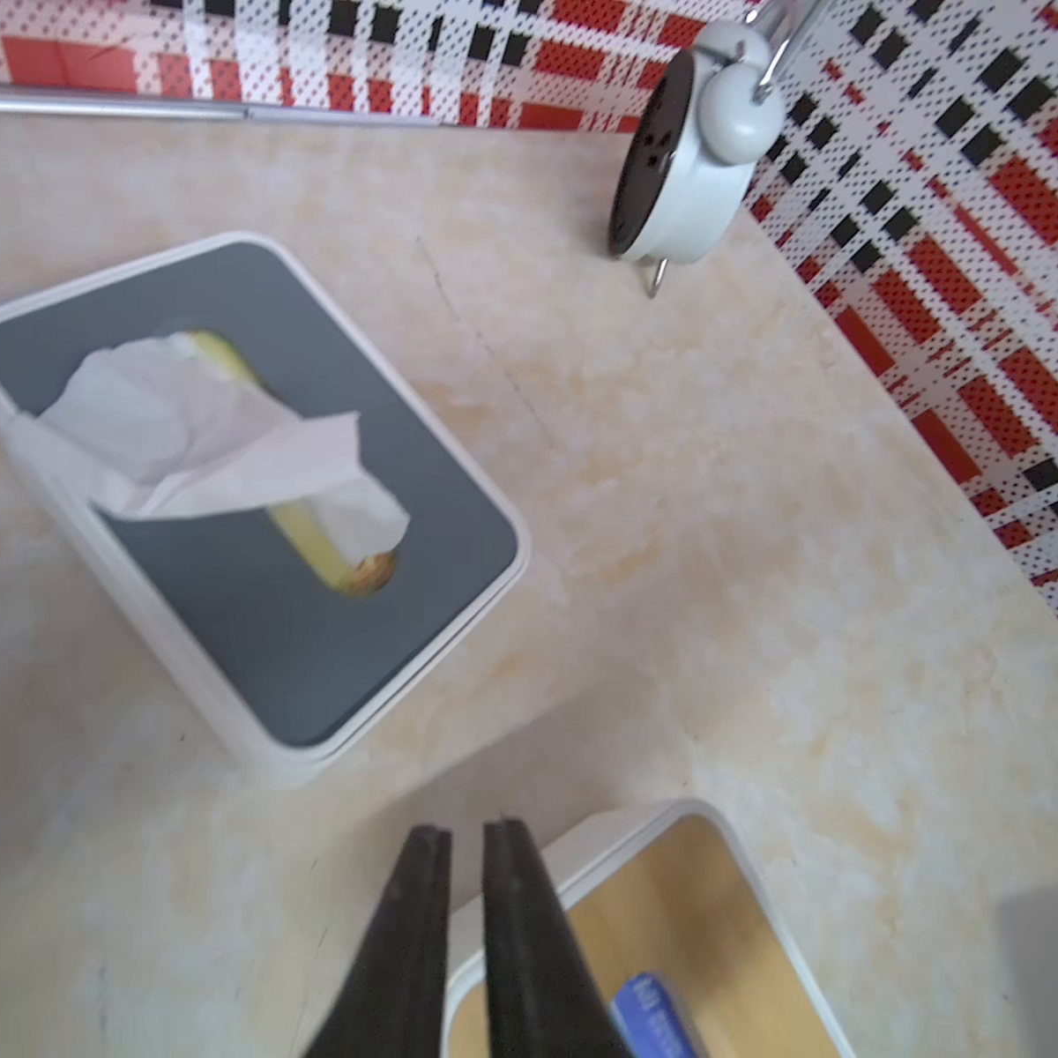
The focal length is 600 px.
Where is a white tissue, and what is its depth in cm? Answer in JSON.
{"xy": [161, 438], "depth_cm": 18.4}
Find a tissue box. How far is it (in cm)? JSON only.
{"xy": [290, 663], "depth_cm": 18.3}
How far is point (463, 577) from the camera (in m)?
0.216
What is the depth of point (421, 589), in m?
0.209
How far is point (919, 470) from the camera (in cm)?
46.4
